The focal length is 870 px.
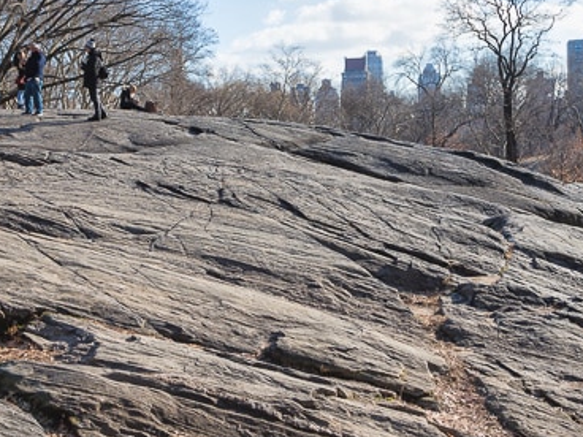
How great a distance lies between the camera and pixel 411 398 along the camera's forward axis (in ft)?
27.6

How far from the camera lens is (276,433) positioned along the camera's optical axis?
726 centimetres

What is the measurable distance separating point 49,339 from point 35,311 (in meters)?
0.48

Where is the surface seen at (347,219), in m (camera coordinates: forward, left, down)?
(12.50, -0.81, 0.01)

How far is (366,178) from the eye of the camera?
49.3 feet

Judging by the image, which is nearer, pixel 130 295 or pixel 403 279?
pixel 130 295

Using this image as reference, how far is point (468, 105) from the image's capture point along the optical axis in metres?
70.3

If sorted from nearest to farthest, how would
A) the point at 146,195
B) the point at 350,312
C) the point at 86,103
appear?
the point at 350,312, the point at 146,195, the point at 86,103

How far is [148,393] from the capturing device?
722 centimetres

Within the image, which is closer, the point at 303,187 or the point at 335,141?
the point at 303,187

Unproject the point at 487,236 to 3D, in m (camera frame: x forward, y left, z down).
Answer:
(12.98, -2.92, 0.27)

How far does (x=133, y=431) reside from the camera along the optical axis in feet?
22.5

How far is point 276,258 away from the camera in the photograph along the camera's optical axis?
10.7 metres

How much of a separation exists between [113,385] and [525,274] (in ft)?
22.0

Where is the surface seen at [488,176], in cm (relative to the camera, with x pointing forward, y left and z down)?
(1643, -373, -80)

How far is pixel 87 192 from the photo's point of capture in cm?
1168

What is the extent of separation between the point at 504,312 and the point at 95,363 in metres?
5.39

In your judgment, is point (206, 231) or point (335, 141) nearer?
point (206, 231)

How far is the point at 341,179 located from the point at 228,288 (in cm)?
504

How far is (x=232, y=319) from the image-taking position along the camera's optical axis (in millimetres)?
8945

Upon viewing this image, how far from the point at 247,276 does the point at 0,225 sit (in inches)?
112

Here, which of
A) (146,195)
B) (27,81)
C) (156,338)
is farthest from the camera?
(27,81)

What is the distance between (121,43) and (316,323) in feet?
79.0
